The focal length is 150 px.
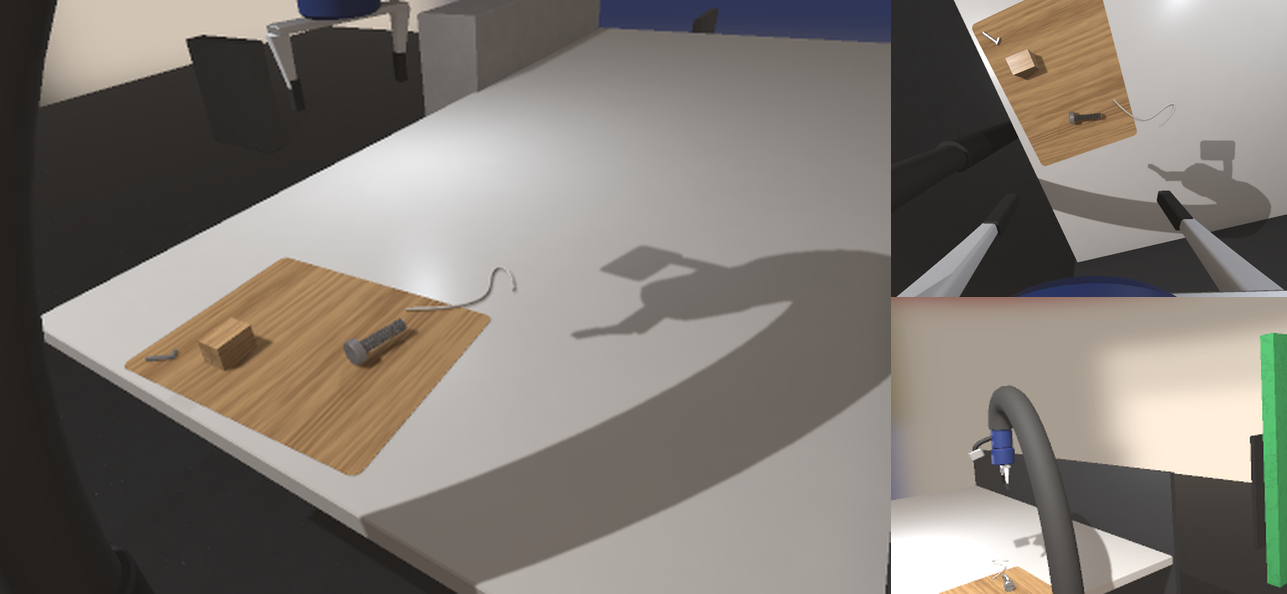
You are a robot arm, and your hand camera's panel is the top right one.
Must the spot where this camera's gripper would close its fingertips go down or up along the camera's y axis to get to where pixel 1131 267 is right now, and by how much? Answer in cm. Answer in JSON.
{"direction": "down", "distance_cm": 35.9}

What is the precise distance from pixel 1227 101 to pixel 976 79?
126.5 cm

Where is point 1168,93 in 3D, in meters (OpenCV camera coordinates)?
(0.198, -0.137, 0.373)

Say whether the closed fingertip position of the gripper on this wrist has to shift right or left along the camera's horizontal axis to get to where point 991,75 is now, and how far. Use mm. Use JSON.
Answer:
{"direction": "left", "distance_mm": 229}

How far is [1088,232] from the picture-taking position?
20.31 inches

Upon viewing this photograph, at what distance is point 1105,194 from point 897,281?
2.668 meters

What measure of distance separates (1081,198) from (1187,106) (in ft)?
1.292

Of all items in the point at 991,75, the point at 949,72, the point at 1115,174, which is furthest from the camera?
the point at 949,72

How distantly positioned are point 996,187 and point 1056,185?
1039 millimetres

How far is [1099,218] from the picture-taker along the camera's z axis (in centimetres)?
49.6

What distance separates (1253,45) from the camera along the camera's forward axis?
1.121 feet

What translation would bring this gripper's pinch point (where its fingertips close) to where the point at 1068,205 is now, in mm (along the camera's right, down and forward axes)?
(-66, 148, 370)

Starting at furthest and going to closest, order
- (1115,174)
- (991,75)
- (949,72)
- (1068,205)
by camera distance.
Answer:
(949,72), (1068,205), (1115,174), (991,75)

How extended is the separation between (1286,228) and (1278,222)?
0.077ft

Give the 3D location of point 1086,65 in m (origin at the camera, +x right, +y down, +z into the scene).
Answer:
(-0.005, -0.194, 0.348)

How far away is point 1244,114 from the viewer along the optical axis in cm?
39.3

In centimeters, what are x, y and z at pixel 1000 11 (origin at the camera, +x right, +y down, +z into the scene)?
(-18.4, -28.7, 31.3)

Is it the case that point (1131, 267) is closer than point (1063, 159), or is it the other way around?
point (1063, 159)

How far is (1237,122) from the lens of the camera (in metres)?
0.399

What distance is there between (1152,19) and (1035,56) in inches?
10.57

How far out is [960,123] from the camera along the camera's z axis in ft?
3.448

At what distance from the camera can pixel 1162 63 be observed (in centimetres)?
35.1

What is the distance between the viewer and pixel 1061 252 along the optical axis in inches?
58.29

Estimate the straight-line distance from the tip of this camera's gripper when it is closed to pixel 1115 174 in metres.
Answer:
0.348

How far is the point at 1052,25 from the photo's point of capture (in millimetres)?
322

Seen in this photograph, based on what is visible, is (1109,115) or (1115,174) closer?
(1109,115)

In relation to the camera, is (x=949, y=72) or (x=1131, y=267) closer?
(x=1131, y=267)
